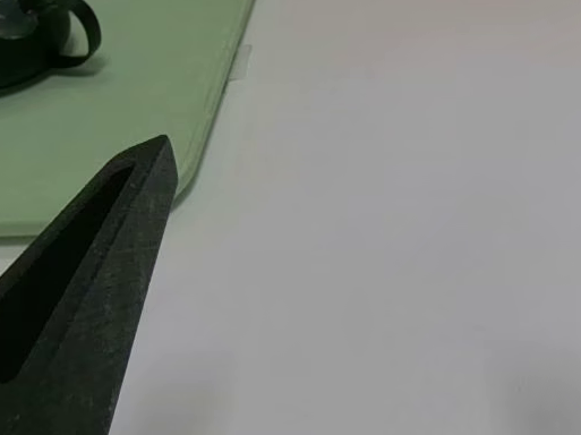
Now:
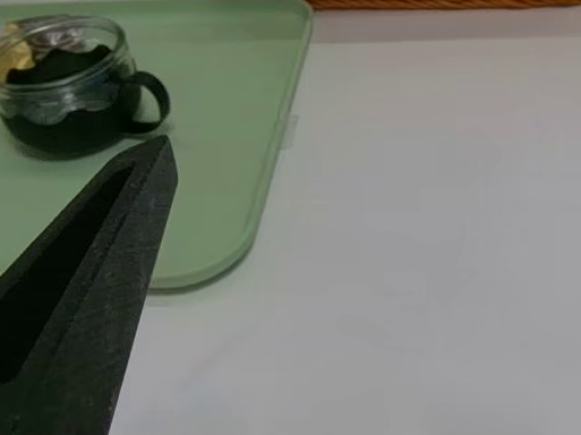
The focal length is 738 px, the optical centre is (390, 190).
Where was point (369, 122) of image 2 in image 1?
[332, 49]
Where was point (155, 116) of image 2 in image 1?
[85, 48]
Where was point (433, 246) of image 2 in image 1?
[405, 178]
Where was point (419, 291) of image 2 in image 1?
[389, 228]
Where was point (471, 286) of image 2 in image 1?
[451, 220]
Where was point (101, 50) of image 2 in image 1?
out of view
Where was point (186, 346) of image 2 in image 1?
hidden
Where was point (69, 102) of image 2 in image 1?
out of view
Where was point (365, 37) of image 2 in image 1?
out of view
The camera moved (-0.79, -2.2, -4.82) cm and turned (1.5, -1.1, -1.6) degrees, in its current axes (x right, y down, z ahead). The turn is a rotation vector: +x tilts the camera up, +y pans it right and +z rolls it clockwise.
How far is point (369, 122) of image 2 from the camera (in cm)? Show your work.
In image 1: (332, 49)
Lens distortion: small
Corrected for the turn = (332, 49) rotated by (-1.5, 1.1, 1.6) degrees = (350, 68)
Shift in y = 68 - 122 = -54 px
Pixels from centre = 68 - 190 = -122 px
Depth = (focal length * move down - pixels from centre * move ahead) / shift = (738 * (-2.2) - (-122) * (-4.82)) / (-54) = (-1623.6 - 588.04) / (-54) = -2211.64 / (-54) = 41.0 cm
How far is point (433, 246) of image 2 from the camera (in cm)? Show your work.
In image 1: (405, 178)
Lens distortion: small
Corrected for the turn = (405, 178) rotated by (-1.5, 1.1, 1.6) degrees = (419, 198)
Shift in y = 198 - 246 = -48 px
Pixels from centre = 198 - 190 = 8 px
Depth = (focal length * move down - pixels from centre * move ahead) / shift = (738 * (-2.2) - 8 * (-4.82)) / (-48) = (-1623.6 - (-38.56)) / (-48) = -1585.04 / (-48) = 33.0 cm
